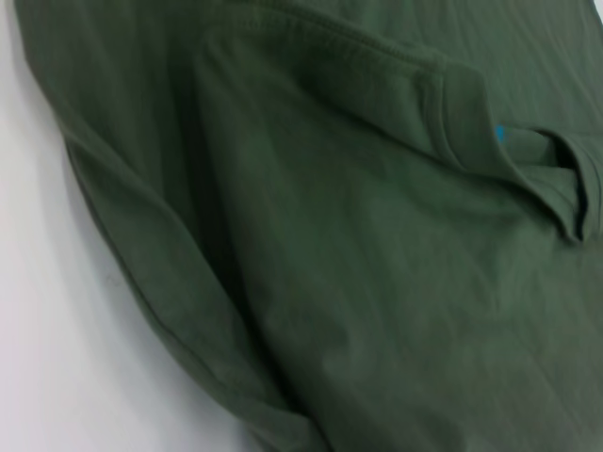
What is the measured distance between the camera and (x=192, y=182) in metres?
0.189

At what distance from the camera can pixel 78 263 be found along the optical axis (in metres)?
0.174

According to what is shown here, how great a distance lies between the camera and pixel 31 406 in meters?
0.155

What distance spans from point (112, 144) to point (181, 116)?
25mm

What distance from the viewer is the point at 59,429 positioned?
157 millimetres

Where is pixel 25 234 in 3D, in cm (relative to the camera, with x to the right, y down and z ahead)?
(-7.8, 0.1, 16.7)

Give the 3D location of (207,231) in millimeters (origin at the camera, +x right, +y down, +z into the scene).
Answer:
(-29, 0, 188)

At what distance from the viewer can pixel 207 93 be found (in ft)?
0.638

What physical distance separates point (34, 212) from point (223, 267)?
5.9 centimetres

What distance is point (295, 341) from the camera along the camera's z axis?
18.6 centimetres

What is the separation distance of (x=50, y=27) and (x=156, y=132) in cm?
4.9

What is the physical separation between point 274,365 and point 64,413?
0.209 feet

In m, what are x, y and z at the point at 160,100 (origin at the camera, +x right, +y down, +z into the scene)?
(-0.045, -0.043, 0.191)

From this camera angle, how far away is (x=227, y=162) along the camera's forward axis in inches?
7.42

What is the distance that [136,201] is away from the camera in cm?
17.9

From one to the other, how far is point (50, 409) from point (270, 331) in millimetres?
67

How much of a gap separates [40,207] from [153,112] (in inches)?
1.82

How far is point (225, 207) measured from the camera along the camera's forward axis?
18.8 centimetres
